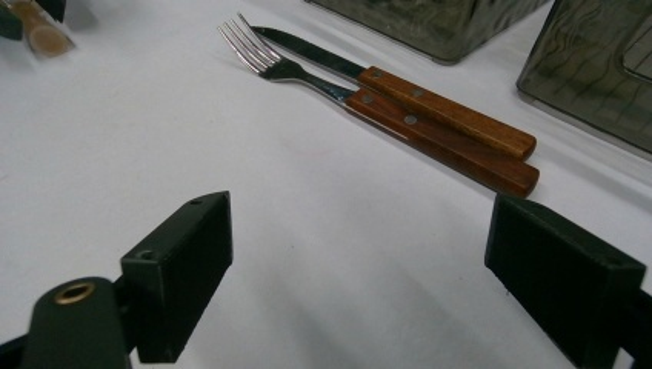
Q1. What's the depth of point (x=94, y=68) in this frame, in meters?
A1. Its depth is about 0.231 meters.

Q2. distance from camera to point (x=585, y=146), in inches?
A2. About 6.3 inches from the camera.

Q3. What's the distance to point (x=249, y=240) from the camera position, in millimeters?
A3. Looks like 139 millimeters.

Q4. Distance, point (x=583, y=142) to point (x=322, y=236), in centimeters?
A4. Best guess: 13.6 centimeters.

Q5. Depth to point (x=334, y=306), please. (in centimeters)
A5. Around 12.0 centimeters.

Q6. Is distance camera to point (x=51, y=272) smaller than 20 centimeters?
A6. Yep

